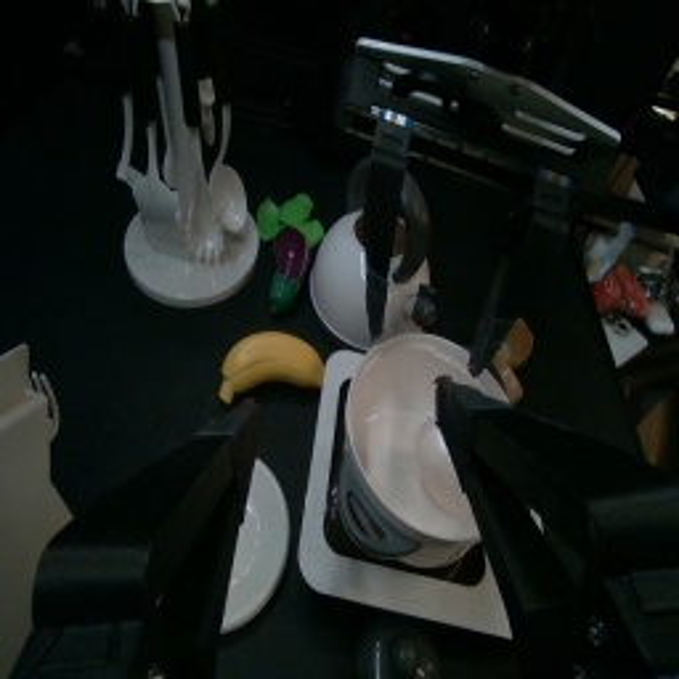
(1) How far is the spot at pixel <412, 202> from where the picture was taken?
Solution: About 34.0cm.
